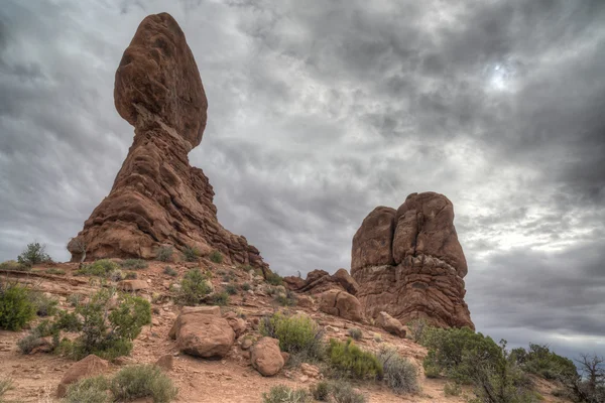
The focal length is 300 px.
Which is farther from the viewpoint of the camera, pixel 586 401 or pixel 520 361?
pixel 520 361

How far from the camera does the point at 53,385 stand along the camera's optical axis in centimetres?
459

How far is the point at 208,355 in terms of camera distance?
22.1ft

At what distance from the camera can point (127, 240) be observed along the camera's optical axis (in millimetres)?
18531

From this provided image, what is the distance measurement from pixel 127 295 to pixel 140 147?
2106 centimetres

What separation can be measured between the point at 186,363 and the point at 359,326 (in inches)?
411

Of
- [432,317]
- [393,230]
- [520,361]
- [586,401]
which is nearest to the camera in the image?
[586,401]

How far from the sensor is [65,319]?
6.25 meters

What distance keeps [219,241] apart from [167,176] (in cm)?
711

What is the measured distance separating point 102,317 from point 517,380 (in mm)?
11787

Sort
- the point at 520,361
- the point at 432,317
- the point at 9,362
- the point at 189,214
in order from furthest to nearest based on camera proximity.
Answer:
the point at 432,317, the point at 189,214, the point at 520,361, the point at 9,362

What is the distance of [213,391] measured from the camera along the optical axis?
17.8ft

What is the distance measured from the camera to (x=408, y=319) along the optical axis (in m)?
31.8

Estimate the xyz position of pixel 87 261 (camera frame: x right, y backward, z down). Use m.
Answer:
(-13.28, -18.20, 3.70)

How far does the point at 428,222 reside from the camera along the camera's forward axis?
1465 inches

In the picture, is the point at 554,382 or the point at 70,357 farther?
the point at 554,382

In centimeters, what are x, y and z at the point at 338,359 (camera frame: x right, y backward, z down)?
(92, -759, 406)

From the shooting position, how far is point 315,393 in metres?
5.69

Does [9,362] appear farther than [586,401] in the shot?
No

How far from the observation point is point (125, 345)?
610 cm

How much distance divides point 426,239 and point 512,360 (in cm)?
2707

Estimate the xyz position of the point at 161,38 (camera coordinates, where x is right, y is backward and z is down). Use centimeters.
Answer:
(-1371, -2877, -1588)

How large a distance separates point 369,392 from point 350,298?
34.0 ft
